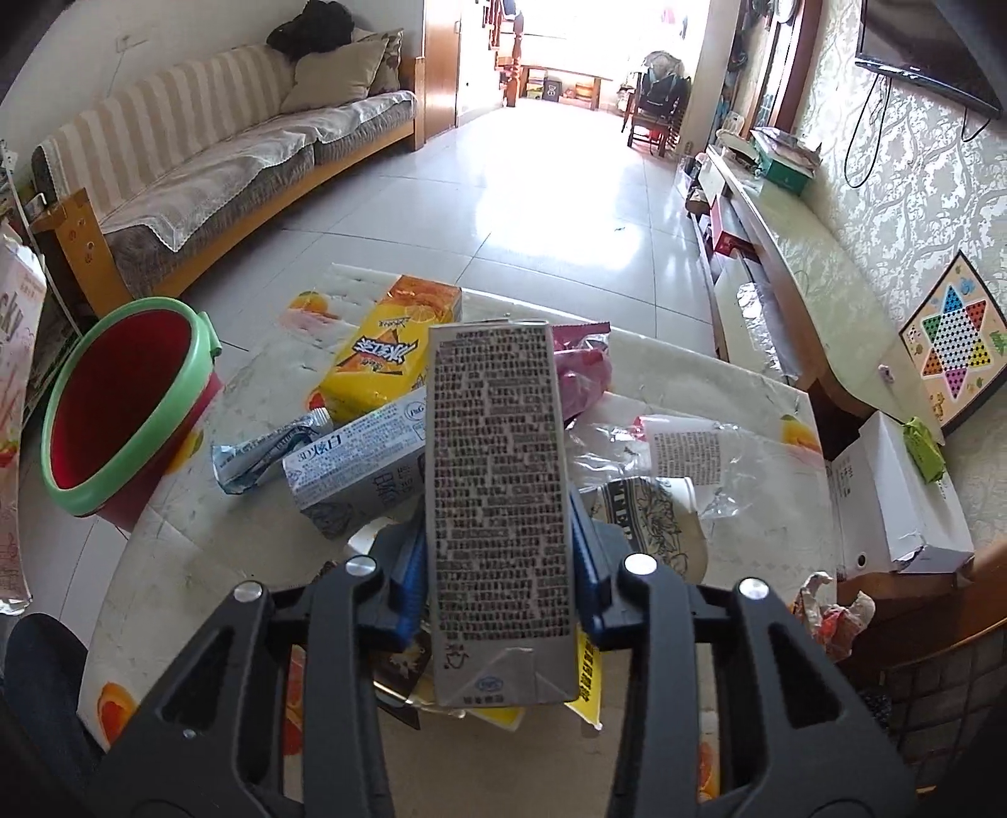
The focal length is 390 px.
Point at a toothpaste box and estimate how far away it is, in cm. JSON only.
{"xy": [358, 459], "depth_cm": 19.0}
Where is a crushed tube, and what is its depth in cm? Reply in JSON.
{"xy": [264, 447], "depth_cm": 21.3}
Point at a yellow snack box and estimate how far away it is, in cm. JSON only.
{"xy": [391, 352], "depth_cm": 25.5}
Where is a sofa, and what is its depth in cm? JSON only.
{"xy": [220, 176], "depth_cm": 78.1}
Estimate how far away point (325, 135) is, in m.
1.121
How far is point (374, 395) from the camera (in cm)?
23.1
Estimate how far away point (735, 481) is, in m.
0.248
